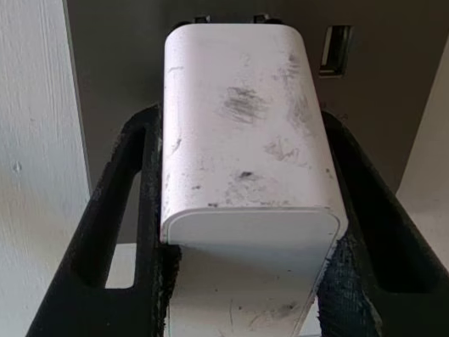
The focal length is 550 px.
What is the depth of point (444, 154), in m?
0.154
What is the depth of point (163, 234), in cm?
9.2
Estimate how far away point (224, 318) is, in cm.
11.0
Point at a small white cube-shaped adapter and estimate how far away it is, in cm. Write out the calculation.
Position in the image: (255, 216)
Opposite edges: (162, 185), (338, 185)
Size in the image = 338 − 162 = 176 px
Real size ≈ 2.9 cm
Depth = focal length × real size / size in the image = 550 × 2.9 / 176 = 9.1 cm
